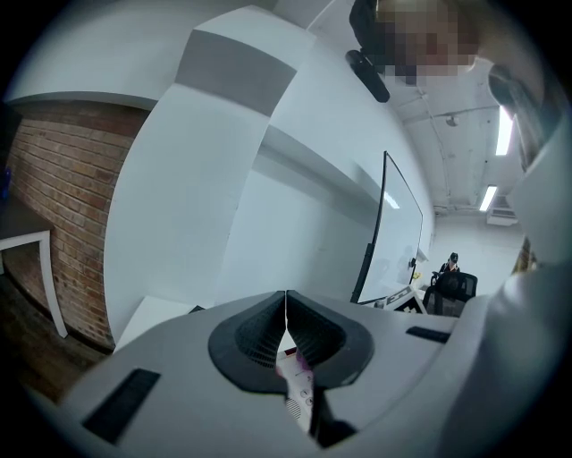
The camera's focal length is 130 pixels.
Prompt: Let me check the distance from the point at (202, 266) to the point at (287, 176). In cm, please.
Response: 56.8 centimetres

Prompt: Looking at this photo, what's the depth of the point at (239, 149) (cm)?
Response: 39.9 centimetres

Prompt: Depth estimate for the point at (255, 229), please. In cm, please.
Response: 64.5 centimetres

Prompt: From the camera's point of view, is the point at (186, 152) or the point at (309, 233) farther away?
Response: The point at (309, 233)

